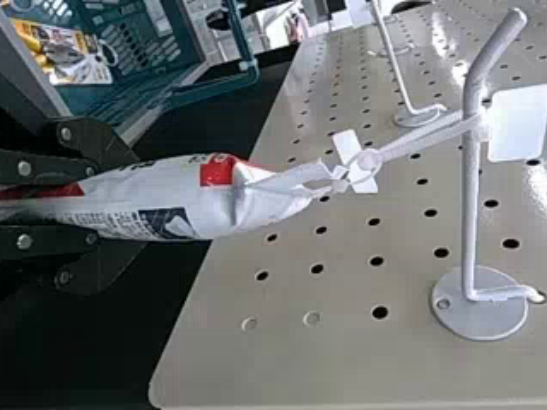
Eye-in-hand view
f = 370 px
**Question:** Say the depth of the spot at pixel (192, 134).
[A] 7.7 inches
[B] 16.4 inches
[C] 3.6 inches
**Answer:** B

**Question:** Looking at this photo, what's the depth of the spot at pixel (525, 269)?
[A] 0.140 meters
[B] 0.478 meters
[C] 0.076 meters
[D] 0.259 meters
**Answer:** A

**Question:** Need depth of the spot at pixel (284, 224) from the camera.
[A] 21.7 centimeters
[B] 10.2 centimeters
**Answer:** A

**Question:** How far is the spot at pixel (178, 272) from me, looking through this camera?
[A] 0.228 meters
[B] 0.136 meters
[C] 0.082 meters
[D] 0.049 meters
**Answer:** A

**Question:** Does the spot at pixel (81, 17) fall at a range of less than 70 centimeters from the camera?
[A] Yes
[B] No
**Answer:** A

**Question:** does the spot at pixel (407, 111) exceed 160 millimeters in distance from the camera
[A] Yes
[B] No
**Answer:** A

